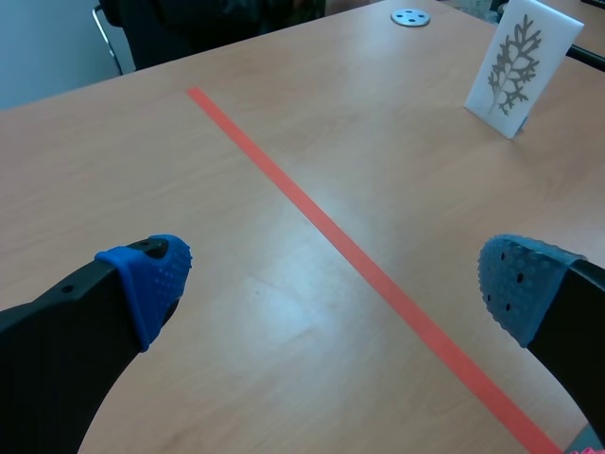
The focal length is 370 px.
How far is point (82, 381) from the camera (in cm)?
7.6
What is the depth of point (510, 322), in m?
0.098
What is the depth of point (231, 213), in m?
0.397
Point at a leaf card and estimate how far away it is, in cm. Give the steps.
Location: (520, 68)
Opposite edges: (489, 45), (548, 82)
Span in pixels = √((548 − 489)² + (82 − 45)²) = 70 px
Real span ≈ 8.9 cm
Depth = focal length × real span ÷ span in pixels = 370 × 8.9 ÷ 70 = 47.0 cm
